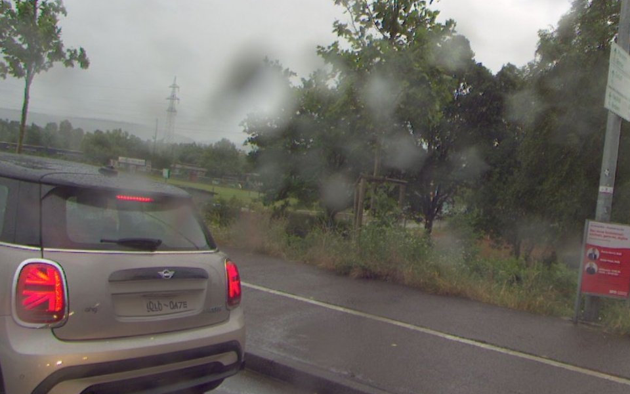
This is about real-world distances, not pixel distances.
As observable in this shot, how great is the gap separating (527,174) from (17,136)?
2533 cm

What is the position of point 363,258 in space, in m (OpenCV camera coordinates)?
(0.76, 0.92, 10.05)

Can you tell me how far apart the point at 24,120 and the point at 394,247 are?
42.3ft

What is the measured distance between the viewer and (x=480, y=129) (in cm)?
3857

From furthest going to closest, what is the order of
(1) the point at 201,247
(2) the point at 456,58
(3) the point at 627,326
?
(2) the point at 456,58 → (3) the point at 627,326 → (1) the point at 201,247

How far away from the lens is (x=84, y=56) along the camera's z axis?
1819cm

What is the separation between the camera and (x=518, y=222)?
3876 centimetres

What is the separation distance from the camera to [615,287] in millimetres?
7518

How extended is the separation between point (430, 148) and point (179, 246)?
38.7m

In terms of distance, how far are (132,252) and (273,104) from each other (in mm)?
41216

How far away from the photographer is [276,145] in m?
43.0

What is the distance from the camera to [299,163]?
44.5 metres

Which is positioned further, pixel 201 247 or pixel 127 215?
pixel 127 215

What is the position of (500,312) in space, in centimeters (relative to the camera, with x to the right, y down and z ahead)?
(236, 142, 797)

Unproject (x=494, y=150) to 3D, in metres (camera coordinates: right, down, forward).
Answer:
(10.84, -2.76, 38.04)

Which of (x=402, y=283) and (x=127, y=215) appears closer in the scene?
(x=127, y=215)

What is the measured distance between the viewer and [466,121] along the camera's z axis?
4600 cm

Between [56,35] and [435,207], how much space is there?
93.4 ft

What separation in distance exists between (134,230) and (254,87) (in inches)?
1660

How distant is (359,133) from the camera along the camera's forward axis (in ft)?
130

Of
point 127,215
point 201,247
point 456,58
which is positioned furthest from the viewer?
point 456,58

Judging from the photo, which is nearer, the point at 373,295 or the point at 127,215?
the point at 127,215

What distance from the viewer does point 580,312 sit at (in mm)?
8792
